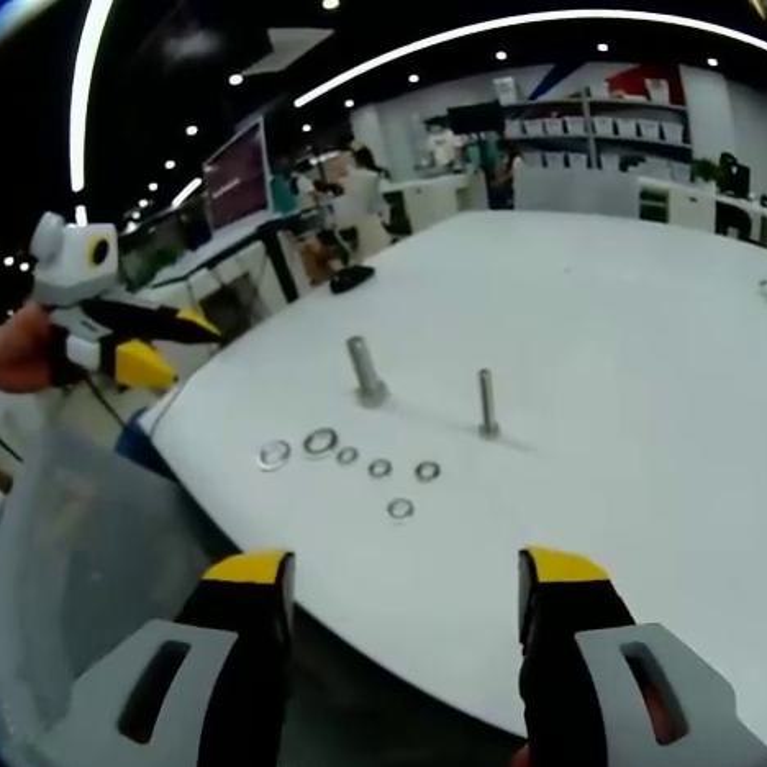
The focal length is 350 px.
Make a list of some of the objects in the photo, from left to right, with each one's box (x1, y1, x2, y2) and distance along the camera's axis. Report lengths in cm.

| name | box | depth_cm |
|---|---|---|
| computer monitor | [203, 120, 270, 233] | 68.0 |
| metal washer | [257, 439, 292, 472] | 31.8 |
| metal washer | [303, 428, 338, 459] | 31.7 |
| black computer mouse | [329, 266, 375, 293] | 64.4 |
| metal bolt | [347, 336, 388, 408] | 34.0 |
| metal washer | [369, 459, 393, 479] | 27.5 |
| metal washer | [387, 498, 415, 520] | 23.9 |
| metal washer | [415, 461, 441, 483] | 26.1 |
| metal bolt | [479, 369, 500, 439] | 27.2 |
| white storage bin | [523, 120, 544, 138] | 307.9 |
| white storage bin | [544, 118, 565, 136] | 292.2 |

